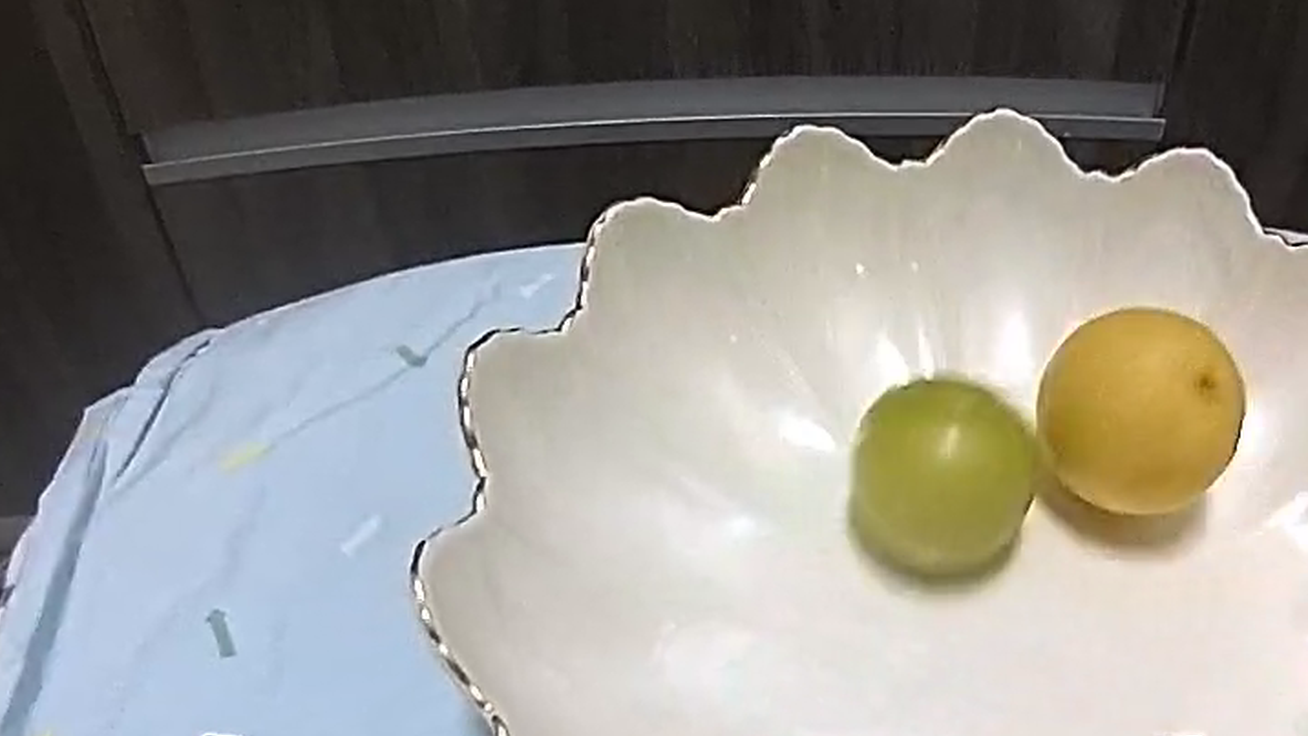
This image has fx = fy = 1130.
To protect a centred gripper from the green apple, on which side should a bumper pad go, right or left?
Right
Coming at the green apple from the side opposite the yellow citrus fruit near (1140,411): is that the right or left in the camera image?
Left
Would swinging the camera left bring the yellow citrus fruit near (1140,411) closer to the middle of the image?
No
